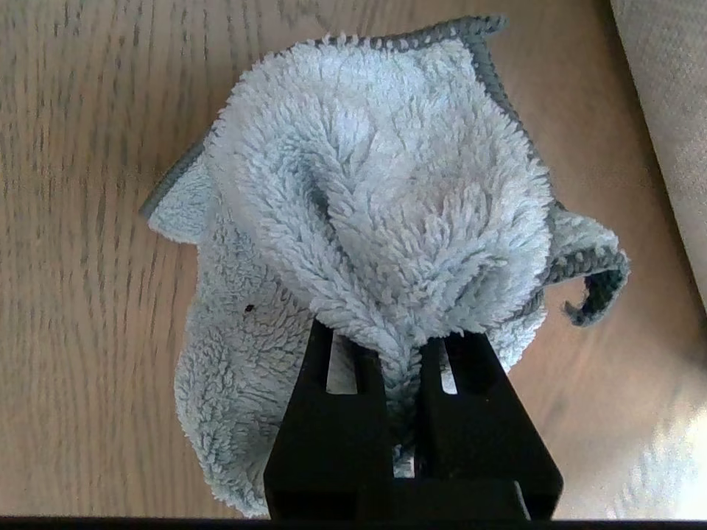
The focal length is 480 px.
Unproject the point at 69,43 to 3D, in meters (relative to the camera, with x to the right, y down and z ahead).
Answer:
(-0.107, -0.084, 0.179)

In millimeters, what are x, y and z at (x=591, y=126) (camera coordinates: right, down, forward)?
(138, -80, 279)

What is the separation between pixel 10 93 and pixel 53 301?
0.08 metres

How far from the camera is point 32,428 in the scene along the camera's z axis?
20.5 centimetres

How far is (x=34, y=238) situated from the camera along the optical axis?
7.38 inches

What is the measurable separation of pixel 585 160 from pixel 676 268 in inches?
4.84

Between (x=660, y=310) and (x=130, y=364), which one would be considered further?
(x=660, y=310)

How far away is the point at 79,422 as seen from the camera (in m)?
0.21

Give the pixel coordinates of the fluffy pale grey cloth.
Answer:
(374, 207)

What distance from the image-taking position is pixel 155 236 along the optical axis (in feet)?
0.67

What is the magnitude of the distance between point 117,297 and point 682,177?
290 mm

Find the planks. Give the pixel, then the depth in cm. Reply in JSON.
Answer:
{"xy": [20, 294], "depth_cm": 19.0}

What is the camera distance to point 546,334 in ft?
1.05

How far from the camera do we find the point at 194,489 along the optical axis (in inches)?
9.83

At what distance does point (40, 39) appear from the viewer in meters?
0.17

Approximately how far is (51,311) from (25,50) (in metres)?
0.10

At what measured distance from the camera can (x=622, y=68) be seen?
0.886 ft

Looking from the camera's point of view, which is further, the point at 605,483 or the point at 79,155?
the point at 605,483

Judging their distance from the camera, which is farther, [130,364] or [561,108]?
[561,108]
